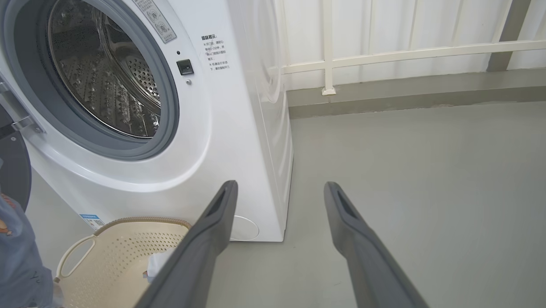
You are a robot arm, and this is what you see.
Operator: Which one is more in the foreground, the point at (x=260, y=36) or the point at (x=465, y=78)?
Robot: Looks like the point at (x=260, y=36).
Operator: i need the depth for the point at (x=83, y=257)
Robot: Around 505 millimetres.
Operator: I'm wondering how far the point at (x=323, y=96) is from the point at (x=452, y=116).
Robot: 565 millimetres or so.
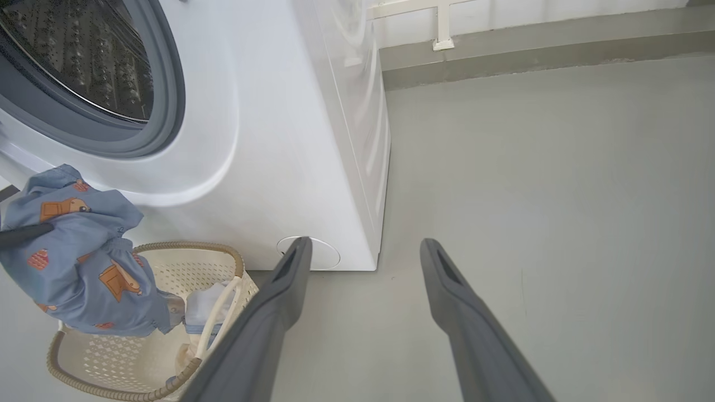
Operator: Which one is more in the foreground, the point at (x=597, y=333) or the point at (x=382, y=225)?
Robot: Looks like the point at (x=597, y=333).
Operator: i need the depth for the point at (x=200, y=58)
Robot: Around 255 millimetres.
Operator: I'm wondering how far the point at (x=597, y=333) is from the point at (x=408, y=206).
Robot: 361 millimetres or so.
